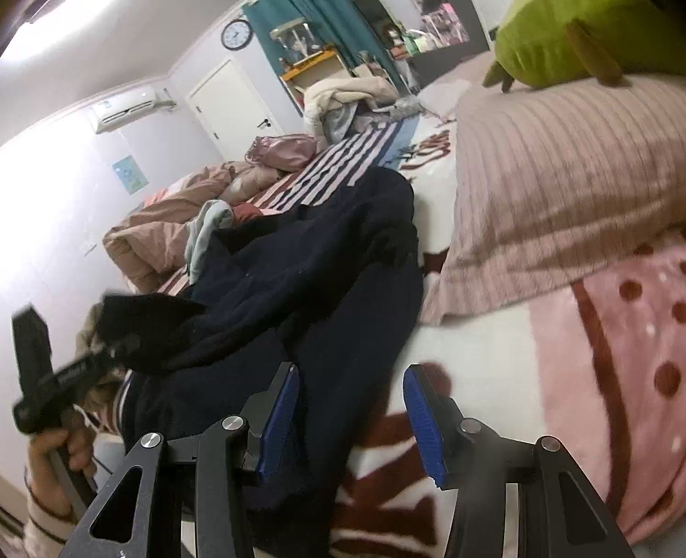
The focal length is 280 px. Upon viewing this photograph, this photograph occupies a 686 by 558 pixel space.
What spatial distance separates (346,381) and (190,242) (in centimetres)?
61.9

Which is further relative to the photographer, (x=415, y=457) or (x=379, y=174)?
(x=379, y=174)

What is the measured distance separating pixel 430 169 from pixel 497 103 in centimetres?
16.0

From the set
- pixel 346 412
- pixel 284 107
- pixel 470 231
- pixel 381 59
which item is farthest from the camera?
pixel 284 107

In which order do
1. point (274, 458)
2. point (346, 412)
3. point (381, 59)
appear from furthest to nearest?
point (381, 59)
point (346, 412)
point (274, 458)

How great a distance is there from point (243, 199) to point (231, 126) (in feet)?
8.822

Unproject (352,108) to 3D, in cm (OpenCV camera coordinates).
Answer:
(5.8, -114.7, 165.9)

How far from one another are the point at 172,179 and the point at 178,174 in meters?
0.132

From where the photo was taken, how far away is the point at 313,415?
0.161m

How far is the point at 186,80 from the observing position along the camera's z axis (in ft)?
8.756

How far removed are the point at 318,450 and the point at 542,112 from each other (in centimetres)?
29.5

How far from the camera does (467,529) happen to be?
38mm

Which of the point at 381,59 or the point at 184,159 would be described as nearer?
the point at 381,59

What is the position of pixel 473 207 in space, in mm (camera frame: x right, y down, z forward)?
(93, -53, 185)

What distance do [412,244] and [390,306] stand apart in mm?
69

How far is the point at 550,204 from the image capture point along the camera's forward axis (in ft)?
0.453

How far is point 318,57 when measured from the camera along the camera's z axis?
85.79 inches

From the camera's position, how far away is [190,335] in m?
0.272

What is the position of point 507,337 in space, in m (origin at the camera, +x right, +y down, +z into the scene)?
(0.093, 0.031, 0.137)

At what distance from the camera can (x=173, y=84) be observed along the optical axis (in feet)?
8.816

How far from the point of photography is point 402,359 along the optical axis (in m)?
0.171

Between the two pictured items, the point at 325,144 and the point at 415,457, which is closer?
the point at 415,457

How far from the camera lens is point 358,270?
10.26 inches
